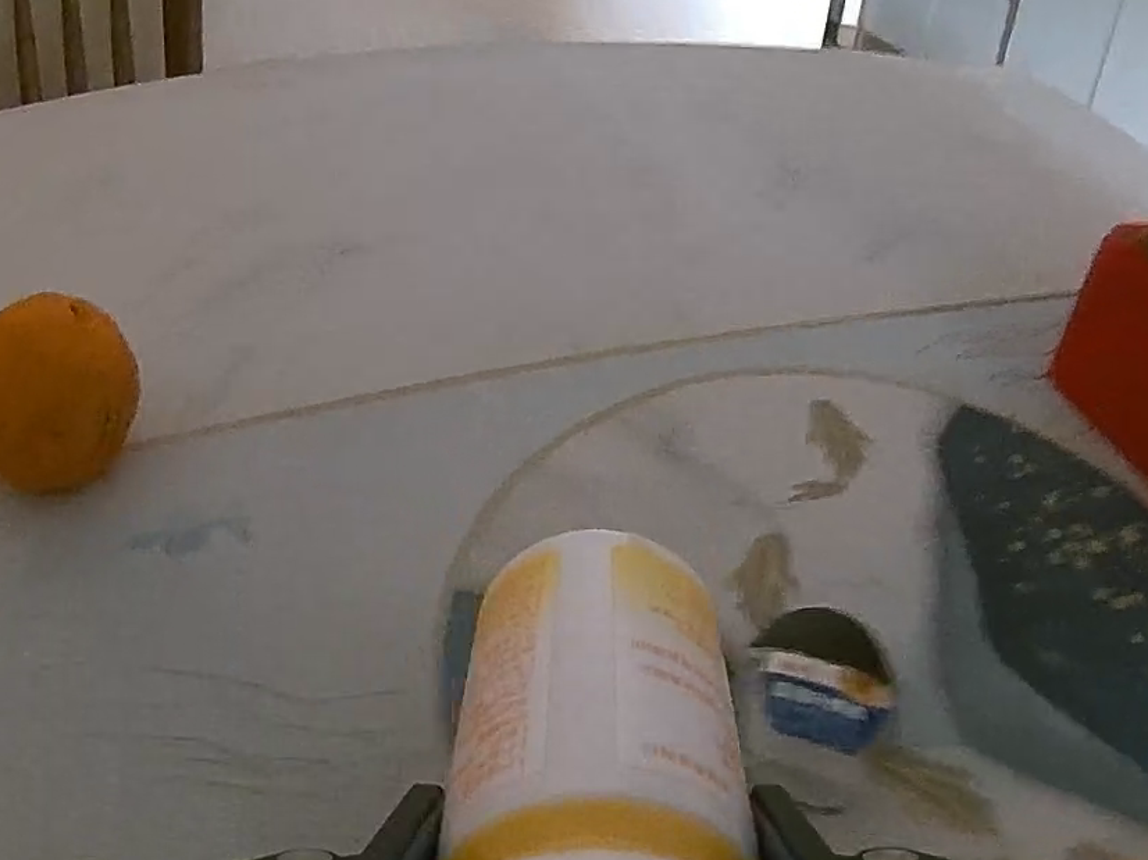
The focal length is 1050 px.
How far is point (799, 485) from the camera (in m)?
0.301
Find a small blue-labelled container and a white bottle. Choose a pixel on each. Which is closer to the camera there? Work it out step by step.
Small blue-labelled container: pixel (822, 681), depth: about 23.0 cm
White bottle: pixel (592, 730), depth: about 13.2 cm
Compare the depths: 13.2 < 23.0
Closer: white bottle
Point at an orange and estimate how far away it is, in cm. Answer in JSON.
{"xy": [46, 391], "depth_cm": 24.2}
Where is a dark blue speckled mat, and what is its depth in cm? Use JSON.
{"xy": [1122, 606], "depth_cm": 28.0}
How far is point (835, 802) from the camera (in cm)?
22.1
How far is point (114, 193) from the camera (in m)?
0.386
